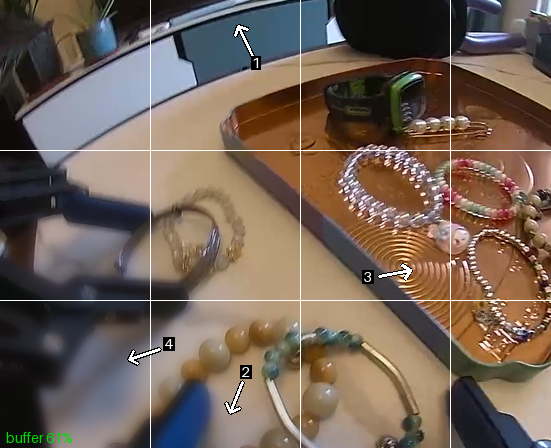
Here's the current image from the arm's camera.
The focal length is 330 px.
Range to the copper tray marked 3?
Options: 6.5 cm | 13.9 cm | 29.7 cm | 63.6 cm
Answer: 13.9 cm
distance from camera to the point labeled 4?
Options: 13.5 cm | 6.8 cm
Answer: 13.5 cm
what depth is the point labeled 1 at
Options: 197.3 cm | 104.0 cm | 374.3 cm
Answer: 104.0 cm
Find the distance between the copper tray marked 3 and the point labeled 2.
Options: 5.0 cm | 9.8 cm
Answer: 9.8 cm
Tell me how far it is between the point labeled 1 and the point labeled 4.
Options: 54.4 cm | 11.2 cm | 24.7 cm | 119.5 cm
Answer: 119.5 cm
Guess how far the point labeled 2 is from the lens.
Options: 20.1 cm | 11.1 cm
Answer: 11.1 cm
